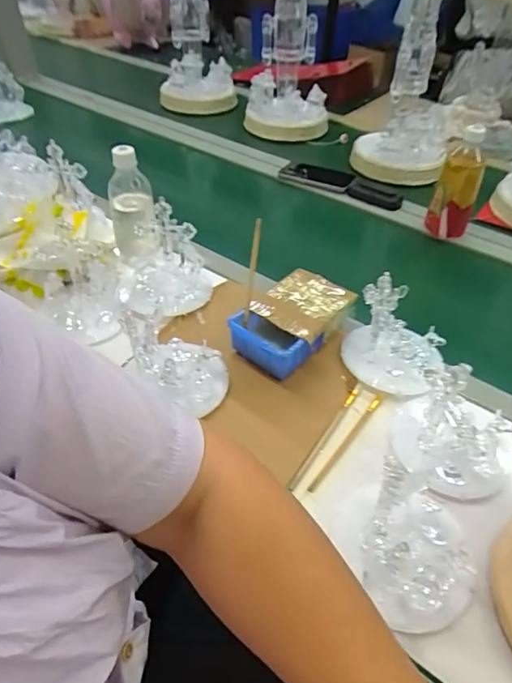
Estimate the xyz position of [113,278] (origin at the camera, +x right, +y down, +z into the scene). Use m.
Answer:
(-0.198, -0.088, 0.659)

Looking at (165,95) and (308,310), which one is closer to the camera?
(308,310)

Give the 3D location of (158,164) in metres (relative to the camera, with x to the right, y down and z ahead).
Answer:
(-0.249, -0.454, 1.203)

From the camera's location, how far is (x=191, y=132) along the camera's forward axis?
1244mm

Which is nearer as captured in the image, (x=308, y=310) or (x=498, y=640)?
(x=498, y=640)

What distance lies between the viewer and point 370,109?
4.380 ft

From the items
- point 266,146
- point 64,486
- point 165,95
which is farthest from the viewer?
point 165,95

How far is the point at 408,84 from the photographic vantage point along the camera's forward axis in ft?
3.135

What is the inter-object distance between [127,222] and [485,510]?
0.601 m

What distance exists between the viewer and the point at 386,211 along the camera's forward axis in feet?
3.065

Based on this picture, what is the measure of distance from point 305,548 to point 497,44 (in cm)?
130.5

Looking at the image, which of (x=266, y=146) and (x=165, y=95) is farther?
(x=165, y=95)

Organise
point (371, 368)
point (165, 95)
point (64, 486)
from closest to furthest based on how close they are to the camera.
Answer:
point (64, 486) < point (371, 368) < point (165, 95)

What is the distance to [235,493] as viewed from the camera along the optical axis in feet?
0.899

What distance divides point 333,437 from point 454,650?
219 mm

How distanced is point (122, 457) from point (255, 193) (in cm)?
91.6

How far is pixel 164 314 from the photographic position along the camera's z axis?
0.676m

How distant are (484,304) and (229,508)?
2.332 feet

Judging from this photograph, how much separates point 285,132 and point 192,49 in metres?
0.416

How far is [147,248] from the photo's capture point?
0.778 m

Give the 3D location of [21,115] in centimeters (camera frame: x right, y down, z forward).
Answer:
(-66.4, -64.2, 135.2)

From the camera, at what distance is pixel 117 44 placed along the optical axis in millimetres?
2052

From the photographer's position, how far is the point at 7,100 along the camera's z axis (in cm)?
133.1
